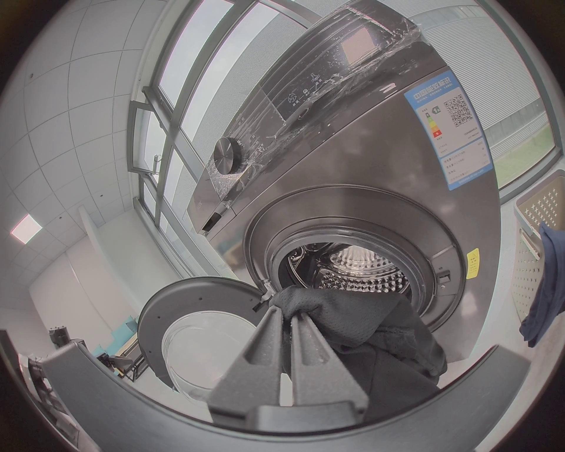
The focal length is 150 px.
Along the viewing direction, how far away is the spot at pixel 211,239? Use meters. 0.408 m
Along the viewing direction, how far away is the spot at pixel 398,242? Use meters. 0.176 m
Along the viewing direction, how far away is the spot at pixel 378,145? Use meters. 0.130 m
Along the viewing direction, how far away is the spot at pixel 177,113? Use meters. 1.150 m
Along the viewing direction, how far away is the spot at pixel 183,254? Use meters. 3.011 m
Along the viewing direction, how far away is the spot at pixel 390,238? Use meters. 0.180 m
